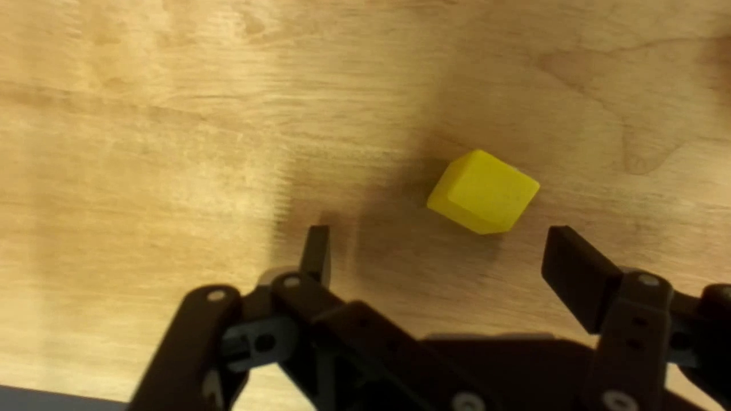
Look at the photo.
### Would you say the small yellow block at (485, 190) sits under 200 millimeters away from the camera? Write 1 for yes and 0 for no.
1

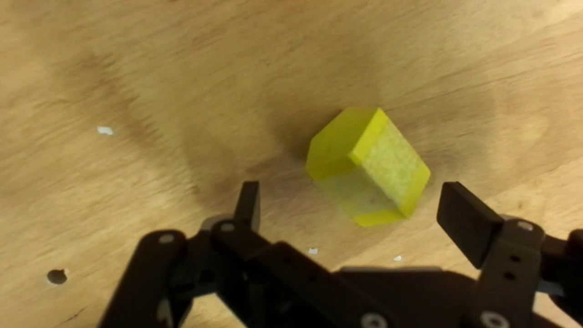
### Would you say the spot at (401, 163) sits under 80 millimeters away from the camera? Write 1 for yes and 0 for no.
0

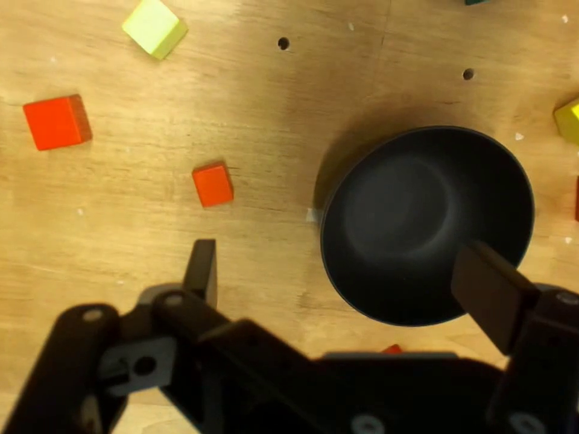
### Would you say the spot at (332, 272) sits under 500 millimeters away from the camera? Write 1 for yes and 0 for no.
1

